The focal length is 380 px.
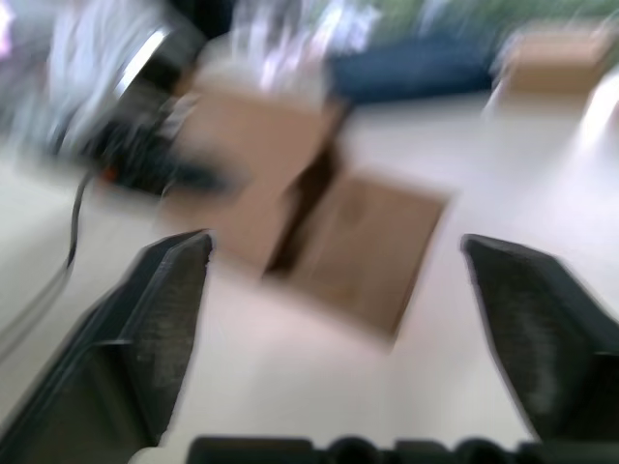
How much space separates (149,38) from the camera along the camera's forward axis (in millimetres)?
193

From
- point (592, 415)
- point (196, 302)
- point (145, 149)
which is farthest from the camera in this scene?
point (145, 149)

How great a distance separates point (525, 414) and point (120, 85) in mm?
216

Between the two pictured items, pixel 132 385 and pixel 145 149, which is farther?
pixel 145 149

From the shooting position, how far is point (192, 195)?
210 mm

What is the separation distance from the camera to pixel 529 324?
0.074 m

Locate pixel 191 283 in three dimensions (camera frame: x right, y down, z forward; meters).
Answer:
(-0.027, 0.012, 0.086)

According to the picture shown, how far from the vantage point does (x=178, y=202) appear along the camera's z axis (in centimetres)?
21.2

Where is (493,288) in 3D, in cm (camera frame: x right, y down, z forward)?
(4.3, 1.3, 8.9)

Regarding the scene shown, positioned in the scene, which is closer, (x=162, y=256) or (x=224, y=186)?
(x=162, y=256)

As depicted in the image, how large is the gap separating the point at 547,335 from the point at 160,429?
73mm

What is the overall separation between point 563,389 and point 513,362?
0.048 ft

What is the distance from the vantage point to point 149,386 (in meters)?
0.065

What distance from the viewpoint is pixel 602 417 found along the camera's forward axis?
0.061 m

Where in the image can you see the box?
(309, 221)

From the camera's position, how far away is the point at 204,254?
0.097m

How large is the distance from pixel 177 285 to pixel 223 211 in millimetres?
133

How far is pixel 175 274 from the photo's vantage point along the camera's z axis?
0.075 metres
